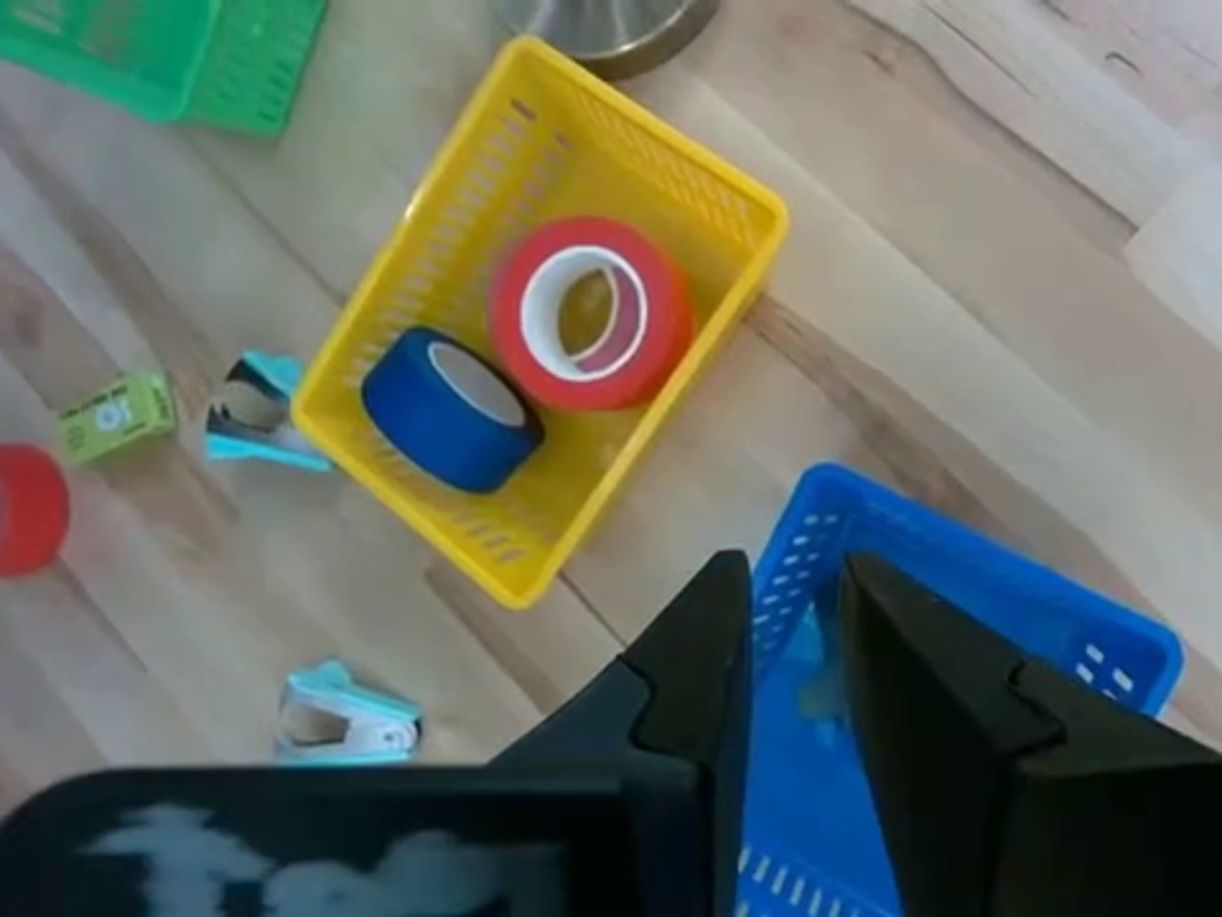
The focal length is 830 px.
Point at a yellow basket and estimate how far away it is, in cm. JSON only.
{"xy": [561, 151], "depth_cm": 30.5}
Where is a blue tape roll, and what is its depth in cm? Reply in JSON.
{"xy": [451, 416], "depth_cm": 27.2}
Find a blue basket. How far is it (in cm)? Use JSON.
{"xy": [815, 869], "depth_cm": 29.3}
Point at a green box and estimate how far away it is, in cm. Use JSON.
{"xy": [123, 416], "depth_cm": 35.7}
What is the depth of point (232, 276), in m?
0.360
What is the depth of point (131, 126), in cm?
37.3
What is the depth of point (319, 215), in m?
0.349
